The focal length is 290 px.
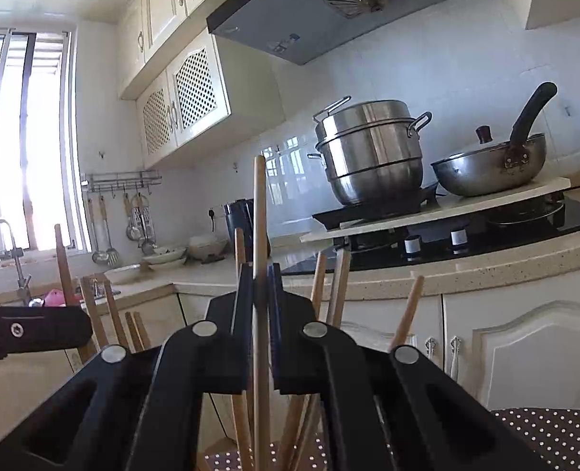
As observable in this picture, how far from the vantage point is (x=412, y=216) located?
59.0cm

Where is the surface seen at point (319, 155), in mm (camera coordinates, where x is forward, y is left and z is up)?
(835, -88, 229)

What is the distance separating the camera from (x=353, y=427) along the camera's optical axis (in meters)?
0.05

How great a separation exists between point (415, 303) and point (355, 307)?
44.5cm

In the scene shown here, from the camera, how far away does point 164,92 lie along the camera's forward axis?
4.072ft

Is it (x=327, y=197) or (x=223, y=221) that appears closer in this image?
(x=327, y=197)

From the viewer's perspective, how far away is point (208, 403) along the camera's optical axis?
0.98m

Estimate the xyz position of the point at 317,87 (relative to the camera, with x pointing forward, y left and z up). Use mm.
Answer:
(1113, -125, 609)

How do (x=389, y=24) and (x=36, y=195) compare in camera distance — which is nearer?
(x=389, y=24)

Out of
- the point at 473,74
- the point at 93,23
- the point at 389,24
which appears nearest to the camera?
the point at 473,74

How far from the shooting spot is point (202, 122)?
1.10m

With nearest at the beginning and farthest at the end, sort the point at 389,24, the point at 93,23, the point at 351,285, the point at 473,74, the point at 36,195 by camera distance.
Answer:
the point at 351,285 → the point at 473,74 → the point at 389,24 → the point at 36,195 → the point at 93,23

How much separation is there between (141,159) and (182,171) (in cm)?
26.4

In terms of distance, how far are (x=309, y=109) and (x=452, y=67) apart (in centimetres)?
62.1

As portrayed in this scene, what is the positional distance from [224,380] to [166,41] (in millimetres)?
1366

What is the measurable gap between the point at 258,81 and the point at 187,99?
32.7cm

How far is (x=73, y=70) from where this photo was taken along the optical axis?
3.679 ft

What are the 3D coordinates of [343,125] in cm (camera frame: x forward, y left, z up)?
(70.2, -13.9, 27.4)

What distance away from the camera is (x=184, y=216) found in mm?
1624

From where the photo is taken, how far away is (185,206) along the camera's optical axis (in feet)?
5.36

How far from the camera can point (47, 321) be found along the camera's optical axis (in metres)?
0.08

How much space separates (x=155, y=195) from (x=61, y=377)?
1.12 m

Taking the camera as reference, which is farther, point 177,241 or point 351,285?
point 177,241
